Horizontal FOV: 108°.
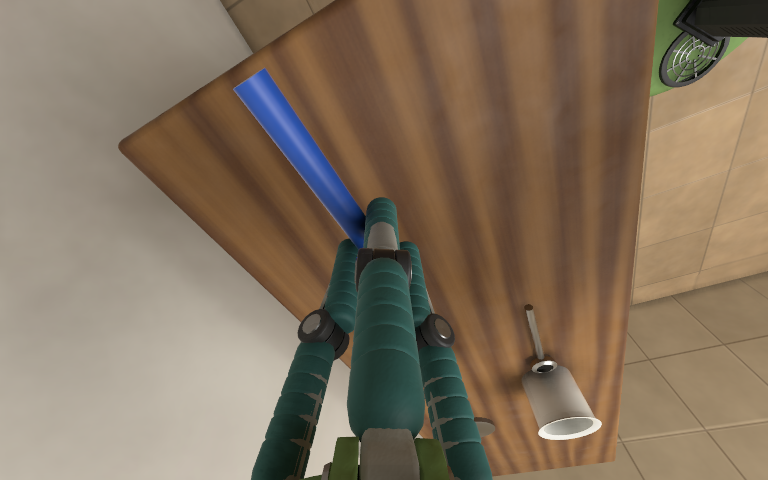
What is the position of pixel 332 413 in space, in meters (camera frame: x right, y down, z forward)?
(-0.112, 0.377, 0.606)

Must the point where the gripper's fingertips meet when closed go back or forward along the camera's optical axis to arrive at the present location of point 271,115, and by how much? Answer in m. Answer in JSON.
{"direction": "back", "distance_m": 0.043}

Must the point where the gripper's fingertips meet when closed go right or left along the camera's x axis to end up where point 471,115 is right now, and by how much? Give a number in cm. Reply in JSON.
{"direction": "right", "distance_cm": 6.9}

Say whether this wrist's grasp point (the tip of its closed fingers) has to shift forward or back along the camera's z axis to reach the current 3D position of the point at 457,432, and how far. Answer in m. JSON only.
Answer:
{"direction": "back", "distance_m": 0.051}

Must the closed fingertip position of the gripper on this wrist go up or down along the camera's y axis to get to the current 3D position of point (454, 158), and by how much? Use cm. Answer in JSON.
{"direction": "up", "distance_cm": 7.4}

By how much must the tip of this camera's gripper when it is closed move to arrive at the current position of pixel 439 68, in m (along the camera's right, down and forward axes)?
(0.041, -0.125, 0.064)

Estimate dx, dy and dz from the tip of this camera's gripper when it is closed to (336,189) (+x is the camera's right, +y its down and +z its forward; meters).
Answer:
(-0.016, -0.025, -0.022)

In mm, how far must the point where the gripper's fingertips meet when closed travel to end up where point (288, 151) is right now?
59

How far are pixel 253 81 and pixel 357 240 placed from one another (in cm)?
6.9

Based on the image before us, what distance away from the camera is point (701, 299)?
4.763 ft

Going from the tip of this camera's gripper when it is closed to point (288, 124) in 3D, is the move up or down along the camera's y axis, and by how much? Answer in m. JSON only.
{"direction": "up", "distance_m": 0.043}

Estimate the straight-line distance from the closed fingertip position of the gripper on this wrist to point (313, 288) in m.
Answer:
0.220

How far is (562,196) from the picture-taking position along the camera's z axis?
10.07 inches

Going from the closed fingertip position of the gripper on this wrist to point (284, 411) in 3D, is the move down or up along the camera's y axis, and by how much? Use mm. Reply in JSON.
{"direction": "down", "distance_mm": 45}

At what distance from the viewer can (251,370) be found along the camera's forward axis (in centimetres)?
45.6

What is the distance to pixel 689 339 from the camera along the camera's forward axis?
4.446 feet

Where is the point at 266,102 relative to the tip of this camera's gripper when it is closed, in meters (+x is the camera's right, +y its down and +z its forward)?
(-0.034, -0.048, -0.045)

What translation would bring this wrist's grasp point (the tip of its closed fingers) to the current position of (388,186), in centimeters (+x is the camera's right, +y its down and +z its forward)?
(0.6, -5.3, 11.8)
